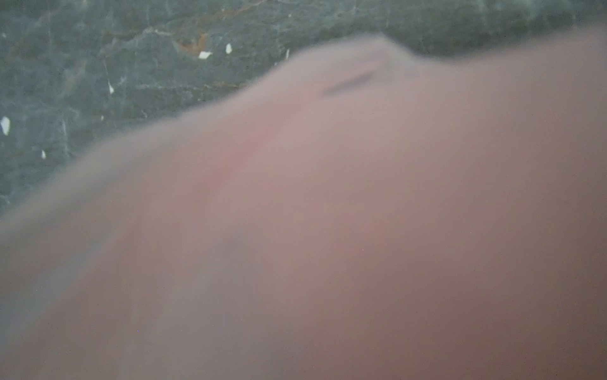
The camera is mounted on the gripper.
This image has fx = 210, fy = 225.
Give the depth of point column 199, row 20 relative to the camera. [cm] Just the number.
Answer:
12.2
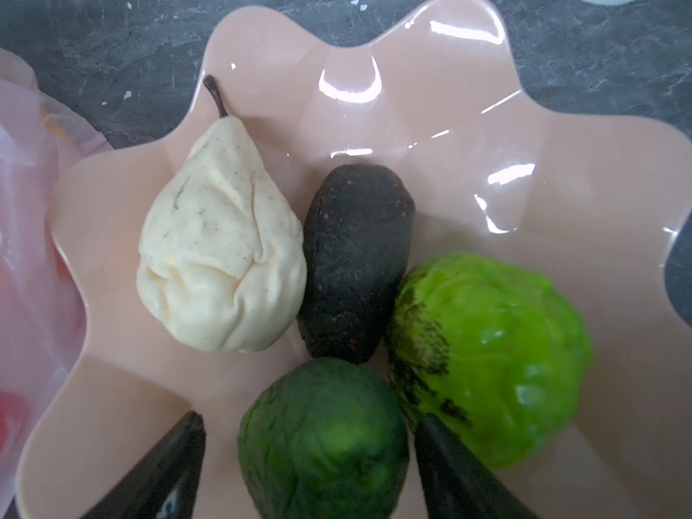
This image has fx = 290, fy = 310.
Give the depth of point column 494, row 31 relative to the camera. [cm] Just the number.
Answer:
13.2
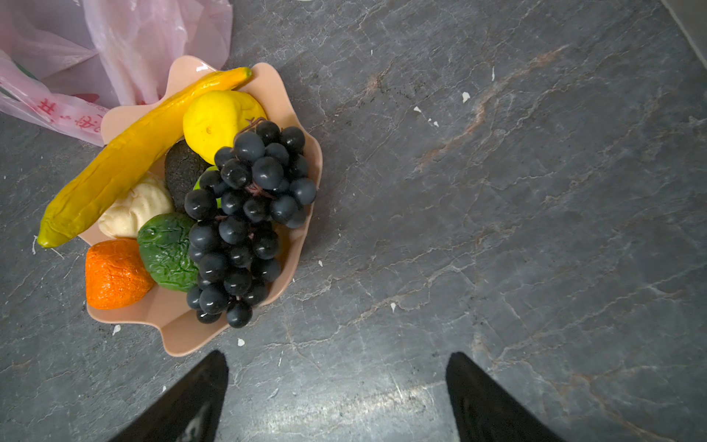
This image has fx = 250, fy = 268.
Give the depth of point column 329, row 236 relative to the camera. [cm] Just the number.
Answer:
25.5
